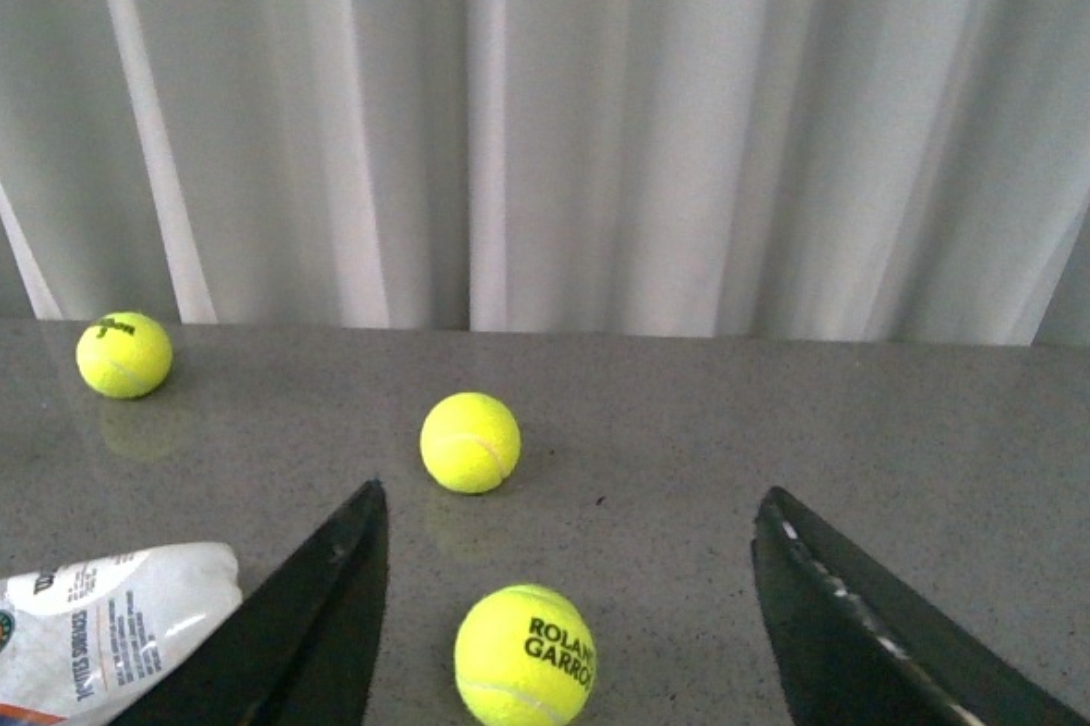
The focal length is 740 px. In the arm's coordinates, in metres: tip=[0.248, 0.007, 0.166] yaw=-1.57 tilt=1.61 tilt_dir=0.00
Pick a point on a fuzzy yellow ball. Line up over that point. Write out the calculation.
Fuzzy yellow ball: pixel (470, 441)
Spot straight below the gripper: below the picture
Error right in the picture ~ -0.032 m
Error up in the picture ~ 0.306 m
Picture right, in the arm's axes = (cos(yaw), sin(yaw)) = (cos(-1.57), sin(-1.57)) = (0.001, -1.000)
Picture up, in the arm's axes = (-sin(yaw), cos(yaw)) = (1.000, 0.001)
Move = error right * picture right + error up * picture up = -0.032 * (0.001, -1.000) + 0.306 * (1.000, 0.001) = (0.306, 0.032) m
Goal = tip + move = (0.248, 0.007) + (0.306, 0.032) = (0.554, 0.039) m
Length of the move = sqrt(0.306**2 + 0.032**2) = 0.308 m
Lined up before the move (within 0.02 m)? 0.308 >= 0.02, so no
